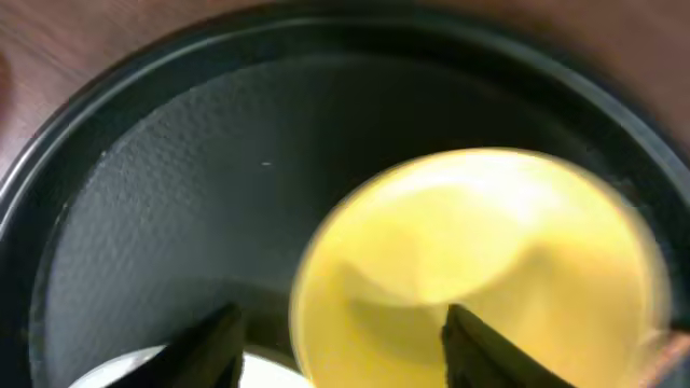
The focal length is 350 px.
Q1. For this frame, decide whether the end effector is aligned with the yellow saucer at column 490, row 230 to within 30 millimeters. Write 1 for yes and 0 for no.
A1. 0

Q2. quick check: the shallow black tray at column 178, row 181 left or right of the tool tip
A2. left

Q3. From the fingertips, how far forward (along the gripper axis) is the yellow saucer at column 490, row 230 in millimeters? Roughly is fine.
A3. ~65 millimeters

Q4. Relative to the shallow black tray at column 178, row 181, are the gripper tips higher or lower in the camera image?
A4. lower

